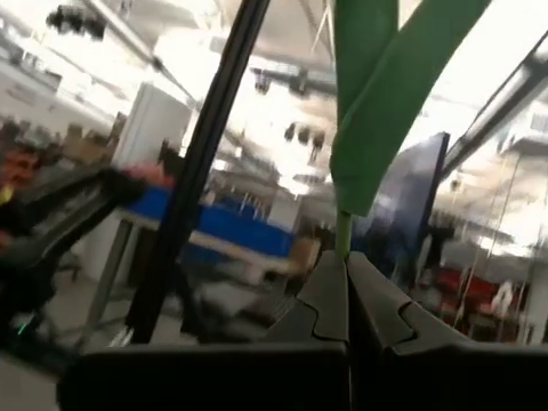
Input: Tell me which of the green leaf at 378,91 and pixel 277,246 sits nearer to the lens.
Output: The green leaf at 378,91
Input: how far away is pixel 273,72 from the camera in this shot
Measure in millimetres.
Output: About 3624 mm
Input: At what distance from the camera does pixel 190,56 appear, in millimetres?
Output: About 3783 mm
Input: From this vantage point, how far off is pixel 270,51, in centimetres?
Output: About 349.1 cm
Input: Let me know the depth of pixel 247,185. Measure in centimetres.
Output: About 421.5 cm
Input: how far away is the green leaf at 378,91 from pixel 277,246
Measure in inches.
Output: About 89.2 in
